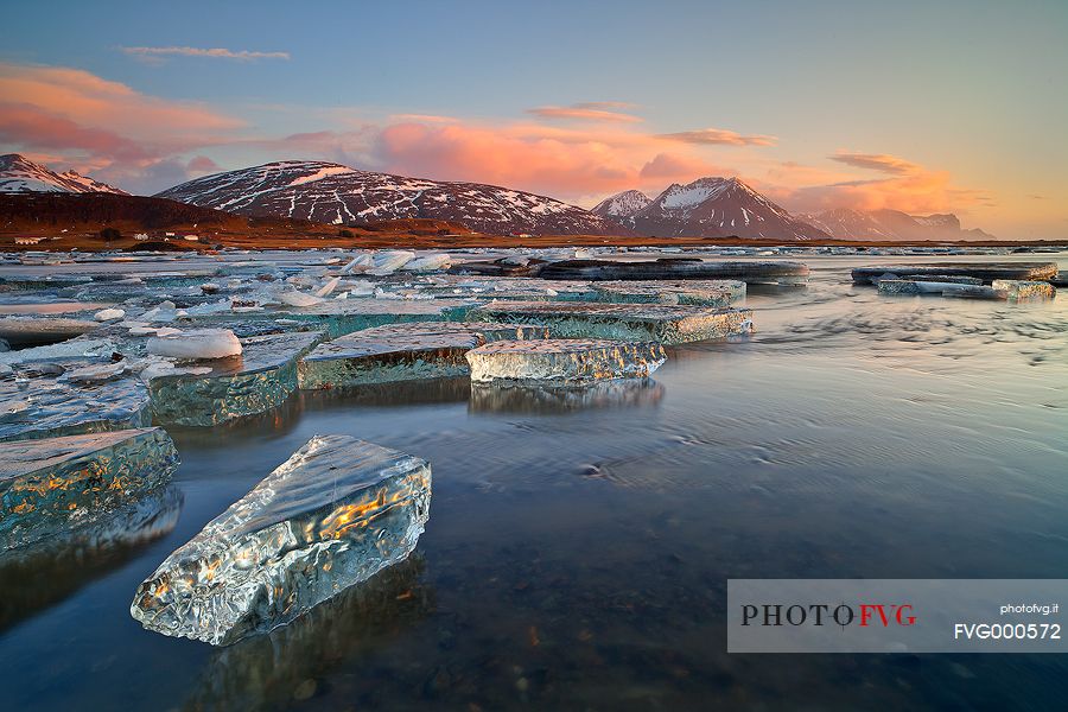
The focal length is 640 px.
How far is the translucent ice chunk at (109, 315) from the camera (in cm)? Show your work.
Edge pixels: (93, 316), (125, 312)
Actual size ≈ 34.6 cm
Size in pixels = √((125 - 93)² + (316 - 312)²) = 32 px
Depth = focal length × actual size / size in pixels = 640 × 34.6 / 32 = 692.0 cm
